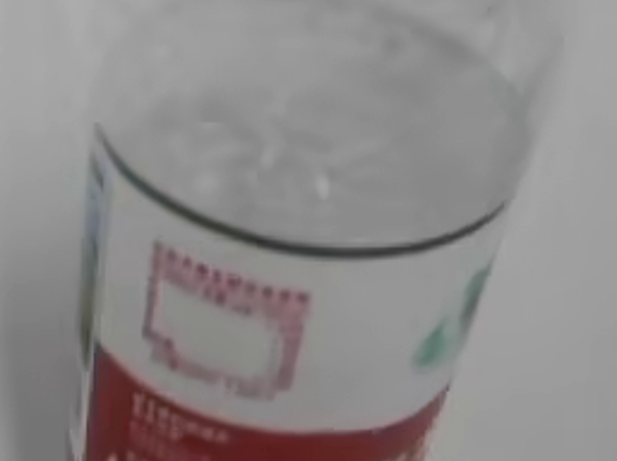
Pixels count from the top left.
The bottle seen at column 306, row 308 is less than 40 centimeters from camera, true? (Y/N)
Y

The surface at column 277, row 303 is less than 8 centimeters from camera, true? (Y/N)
N

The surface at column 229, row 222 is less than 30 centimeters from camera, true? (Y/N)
Y

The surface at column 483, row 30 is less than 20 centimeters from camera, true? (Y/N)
N

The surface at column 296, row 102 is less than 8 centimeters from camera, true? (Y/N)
N

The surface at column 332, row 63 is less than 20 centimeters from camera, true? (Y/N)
Y

